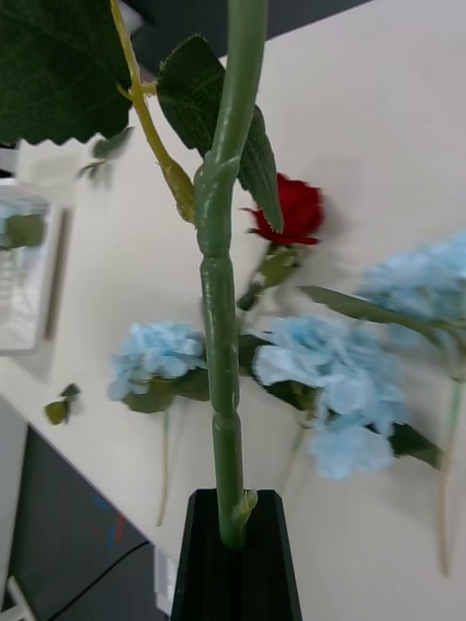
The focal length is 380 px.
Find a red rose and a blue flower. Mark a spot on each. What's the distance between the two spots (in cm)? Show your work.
Red rose: at (301, 210), depth ≈ 38.1 cm
Blue flower: at (167, 350), depth ≈ 48.4 cm
Gap in the image plane ≈ 21.3 cm
Depth gap = 48.4 - 38.1 = 10.3 cm
Total distance = √(gap in the image plane² + depth gap²) = √(21.3² + 10.3²) = 23.7 cm
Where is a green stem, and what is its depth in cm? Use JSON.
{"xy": [247, 24], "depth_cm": 5.0}
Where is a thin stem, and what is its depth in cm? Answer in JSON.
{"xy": [442, 553], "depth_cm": 32.2}
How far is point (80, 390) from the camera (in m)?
0.754
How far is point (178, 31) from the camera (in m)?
1.820
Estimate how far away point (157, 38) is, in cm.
193.2
